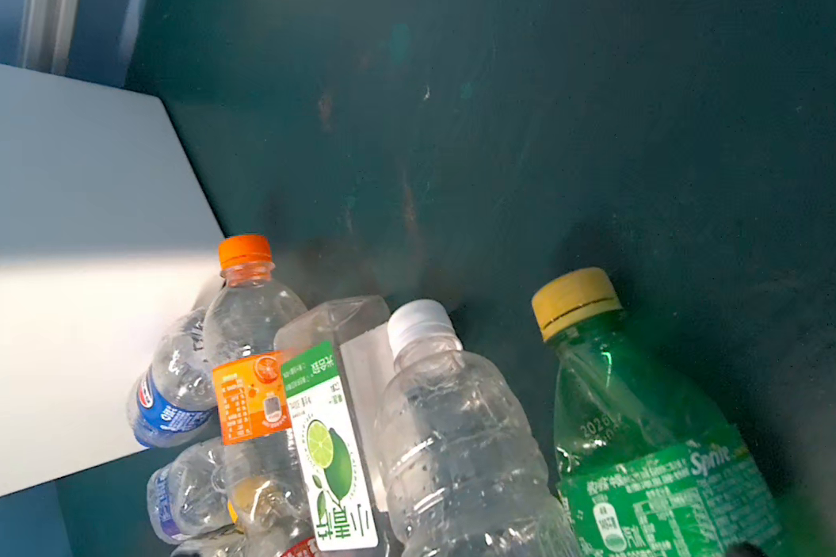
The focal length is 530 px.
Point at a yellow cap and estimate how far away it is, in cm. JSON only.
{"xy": [576, 297], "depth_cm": 18.6}
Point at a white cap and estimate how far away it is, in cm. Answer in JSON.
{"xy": [418, 320], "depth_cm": 24.0}
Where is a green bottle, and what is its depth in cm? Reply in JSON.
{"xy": [660, 482], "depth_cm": 15.1}
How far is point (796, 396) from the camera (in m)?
0.165
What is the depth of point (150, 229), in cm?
37.1
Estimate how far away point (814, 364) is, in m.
0.161
